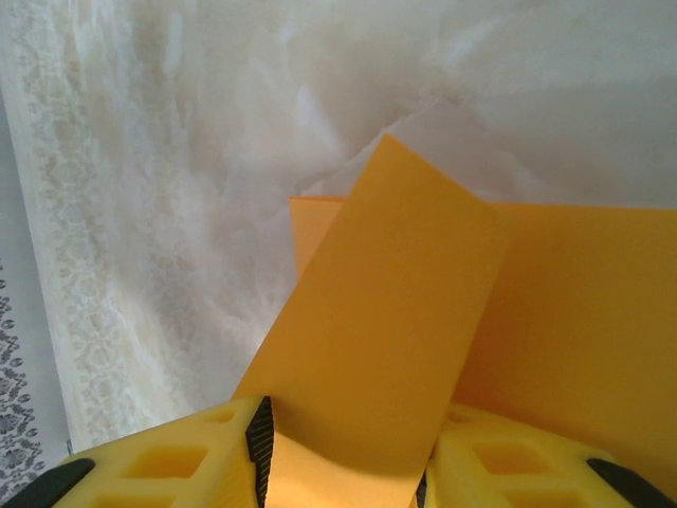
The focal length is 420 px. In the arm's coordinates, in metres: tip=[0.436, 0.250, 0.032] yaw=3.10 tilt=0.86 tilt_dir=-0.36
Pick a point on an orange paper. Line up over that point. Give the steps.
Orange paper: at (358, 362)
Spot straight below the gripper: (341, 415)
Error right in the picture ≈ 0.011 m
Error up in the picture ≈ 0.018 m
Picture right, in the arm's axes = (cos(yaw), sin(yaw)) = (cos(3.10), sin(3.10)) = (-0.999, 0.042)
Picture up, in the arm's axes = (-sin(yaw), cos(yaw)) = (-0.042, -0.999)
Move = error right × picture right + error up × picture up = 0.011 × (-0.999, 0.042) + 0.018 × (-0.042, -0.999) = (-0.012, -0.018) m
Target = tip + move = (0.436, 0.250) + (-0.012, -0.018) = (0.424, 0.232) m
Length of the move = √((-0.012)² + (-0.018)²) = 0.022 m
Lined up to begin with (within 0.02 m)? 0.022 ≥ 0.02, so no
